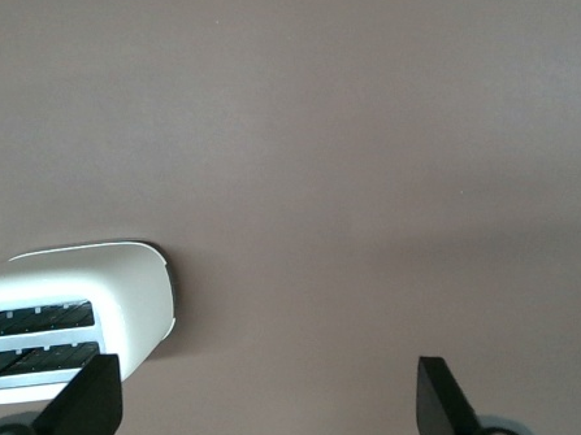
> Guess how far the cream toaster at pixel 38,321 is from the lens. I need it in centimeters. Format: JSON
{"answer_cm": 53.3}
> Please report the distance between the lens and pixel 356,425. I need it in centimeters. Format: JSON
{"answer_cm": 65.4}
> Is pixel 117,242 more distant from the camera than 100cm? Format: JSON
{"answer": false}
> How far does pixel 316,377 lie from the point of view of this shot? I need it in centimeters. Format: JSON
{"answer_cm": 65.0}
